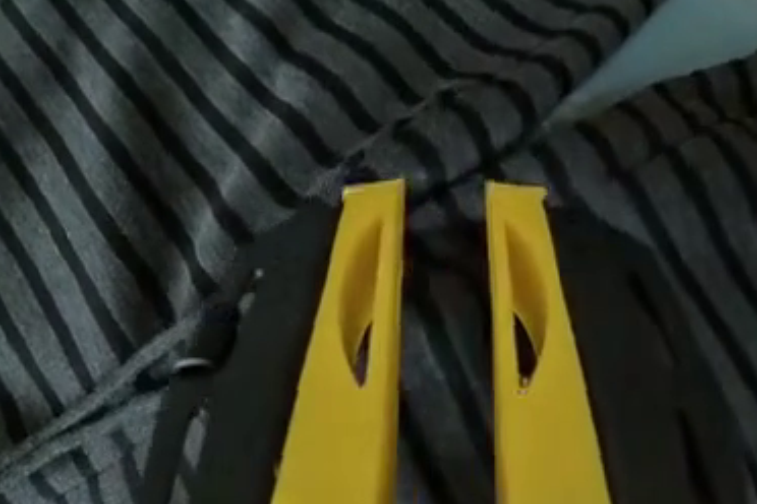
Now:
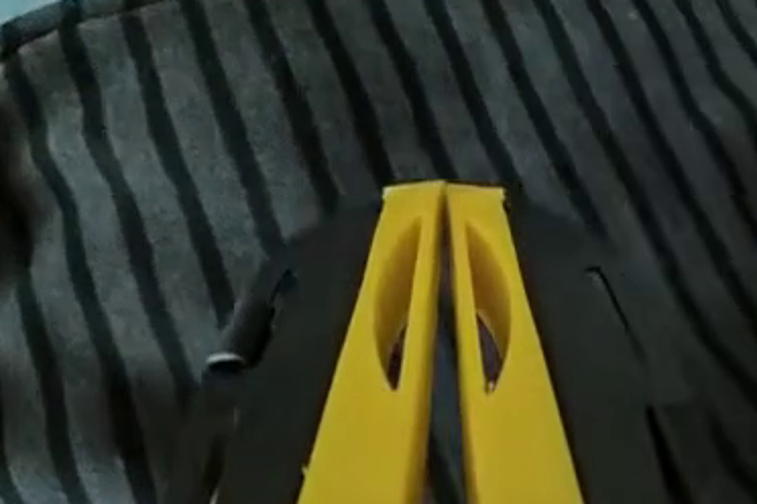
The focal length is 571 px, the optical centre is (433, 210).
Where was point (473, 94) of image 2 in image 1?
[67, 79]
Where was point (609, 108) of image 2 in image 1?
[169, 36]
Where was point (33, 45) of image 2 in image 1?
out of view
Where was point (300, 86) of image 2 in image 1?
out of view
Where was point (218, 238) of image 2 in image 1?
out of view
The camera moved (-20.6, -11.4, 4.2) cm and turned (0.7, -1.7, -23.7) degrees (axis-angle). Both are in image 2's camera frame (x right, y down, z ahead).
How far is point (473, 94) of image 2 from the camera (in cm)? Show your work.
In image 1: (67, 79)
Lens distortion: too large to triangulate
Estimated depth ≈ 30.4 cm
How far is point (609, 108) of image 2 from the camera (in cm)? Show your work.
In image 1: (169, 36)
Lens distortion: too large to triangulate
Estimated depth ≈ 31.3 cm
